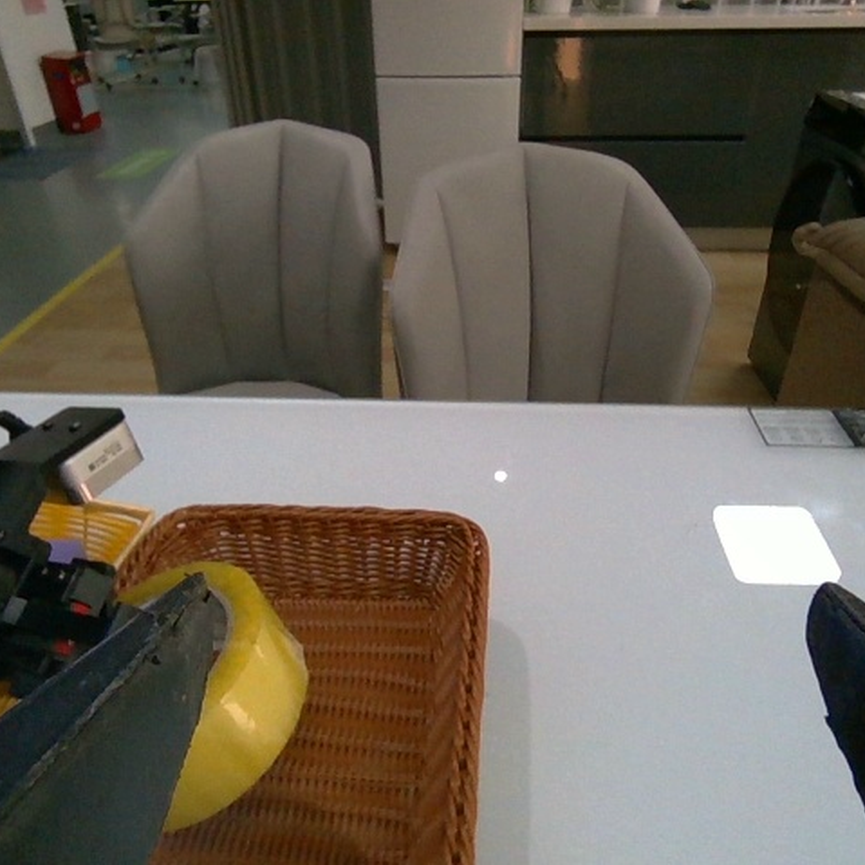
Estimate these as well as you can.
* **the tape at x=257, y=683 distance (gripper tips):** 0.27 m
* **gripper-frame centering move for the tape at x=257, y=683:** 0.10 m to the left and 0.20 m down
